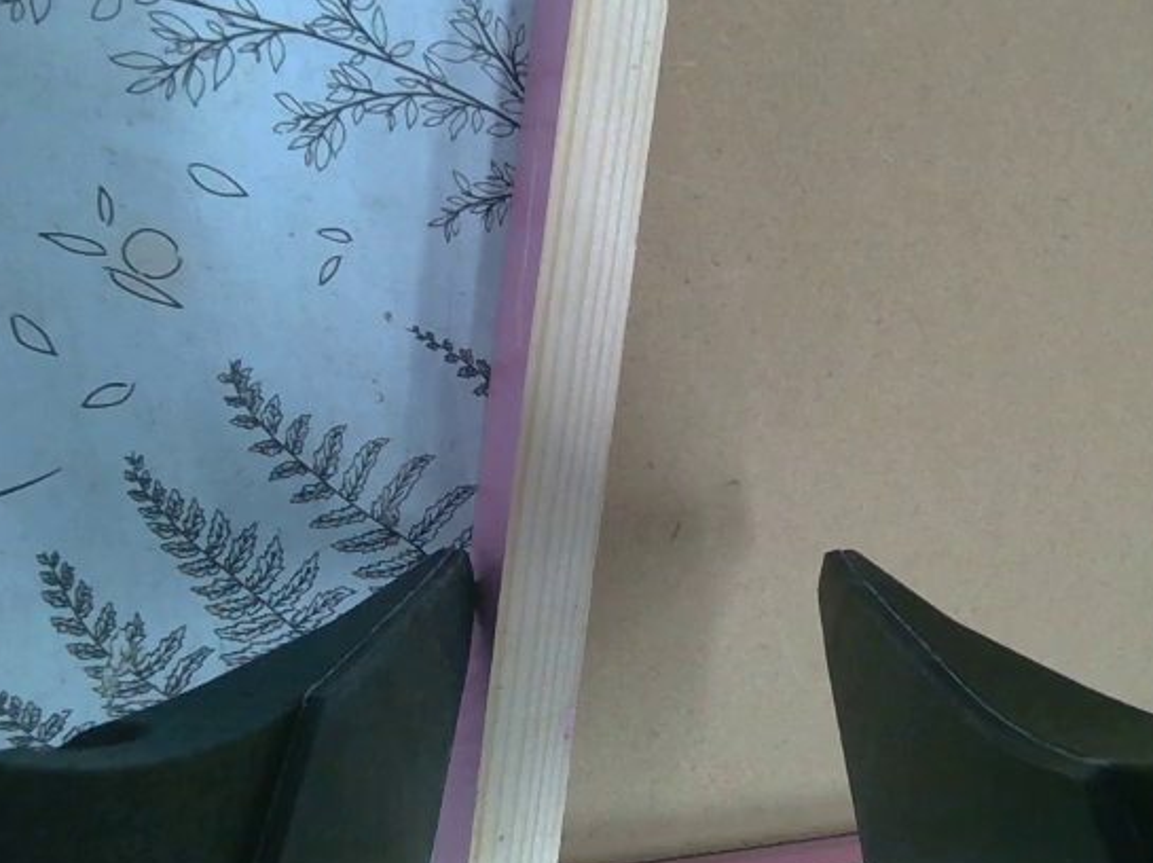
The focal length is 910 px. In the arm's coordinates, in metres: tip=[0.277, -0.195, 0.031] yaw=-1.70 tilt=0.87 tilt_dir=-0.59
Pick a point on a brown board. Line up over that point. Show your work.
Brown board: pixel (1075, 309)
Spot straight below the gripper: (605, 537)
Offset right in the image ≈ 0.114 m
Offset up in the image ≈ 0.042 m
Image right, in the arm's axes = (cos(yaw), sin(yaw)) = (cos(-1.70), sin(-1.70)) = (-0.129, -0.992)
Image up, in the arm's axes = (-sin(yaw), cos(yaw)) = (0.992, -0.129)
Move = offset right × image right + offset up × image up = 0.114 × (-0.129, -0.992) + 0.042 × (0.992, -0.129) = (0.027, -0.119) m
Goal = tip + move = (0.277, -0.195) + (0.027, -0.119) = (0.304, -0.314) m
Distance to move = √(0.027² + (-0.119)²) = 0.122 m
Lined up before the move (within 0.02 m)? 0.122 ≥ 0.02, so no
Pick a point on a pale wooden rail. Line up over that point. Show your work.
Pale wooden rail: pixel (578, 352)
Spot straight below the gripper: (605, 537)
Offset right in the image ≈ -0.011 m
Offset up in the image ≈ 0.034 m
Image right, in the arm's axes = (cos(yaw), sin(yaw)) = (cos(-1.70), sin(-1.70)) = (-0.129, -0.992)
Image up, in the arm's axes = (-sin(yaw), cos(yaw)) = (0.992, -0.129)
Move = offset right × image right + offset up × image up = -0.011 × (-0.129, -0.992) + 0.034 × (0.992, -0.129) = (0.035, 0.007) m
Goal = tip + move = (0.277, -0.195) + (0.035, 0.007) = (0.312, -0.188) m
Distance to move = √(0.035² + 0.007²) = 0.036 m
Lined up before the move (within 0.02 m)? 0.036 ≥ 0.02, so no
